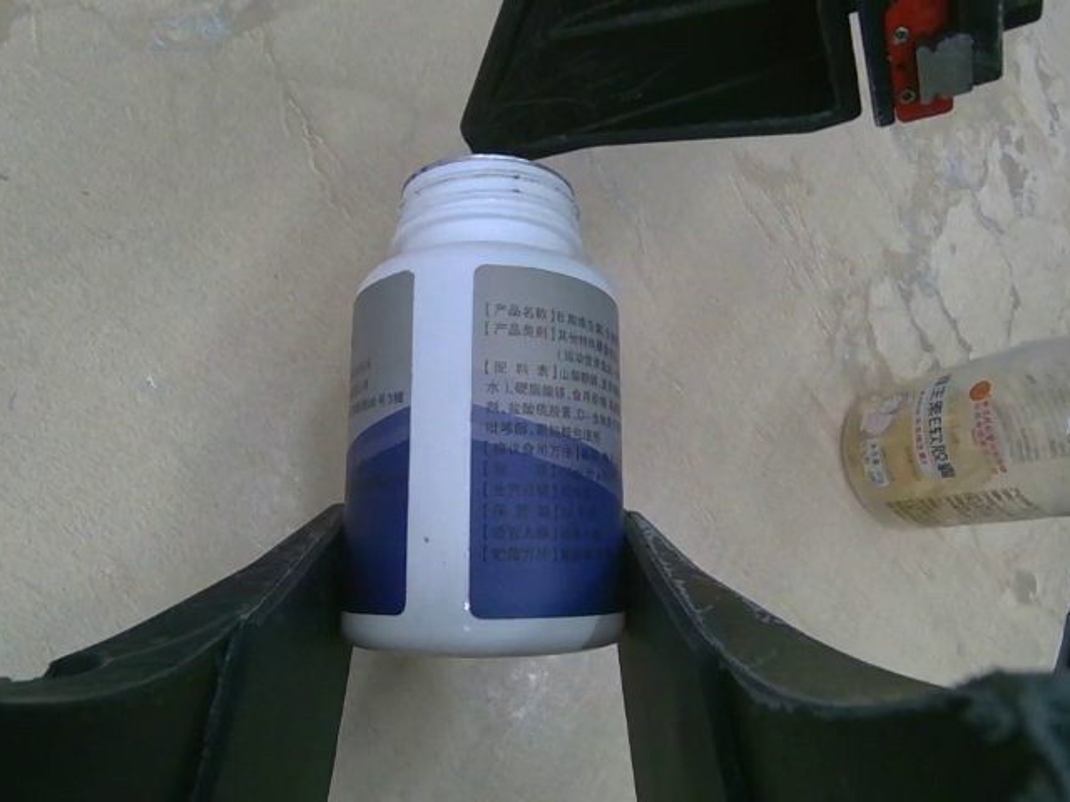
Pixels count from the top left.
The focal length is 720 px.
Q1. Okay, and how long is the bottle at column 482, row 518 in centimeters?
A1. Around 8.3 centimeters, longest side.

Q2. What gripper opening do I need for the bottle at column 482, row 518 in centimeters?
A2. 4.6 centimeters, roughly.

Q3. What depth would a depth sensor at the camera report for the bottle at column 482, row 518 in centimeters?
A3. 10.9 centimeters.

